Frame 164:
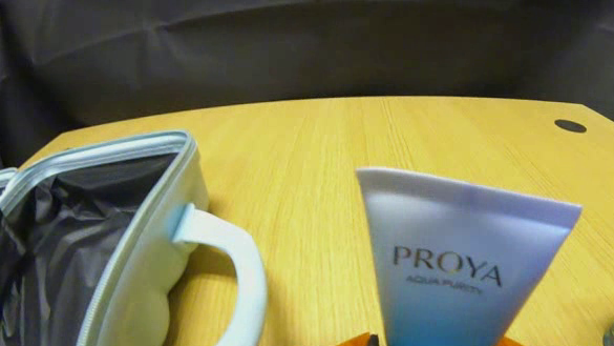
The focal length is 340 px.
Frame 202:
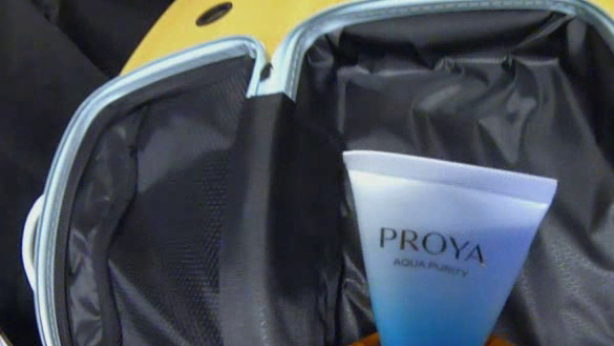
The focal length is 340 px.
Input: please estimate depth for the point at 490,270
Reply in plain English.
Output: I'd estimate 0.071 m.
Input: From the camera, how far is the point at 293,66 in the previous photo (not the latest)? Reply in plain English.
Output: Looks like 0.526 m.
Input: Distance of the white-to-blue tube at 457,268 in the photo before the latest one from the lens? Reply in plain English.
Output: Close to 0.067 m.
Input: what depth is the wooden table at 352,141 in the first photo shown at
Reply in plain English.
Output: It's 0.377 m away.
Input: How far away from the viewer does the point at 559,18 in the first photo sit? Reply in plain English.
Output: Around 0.415 m.
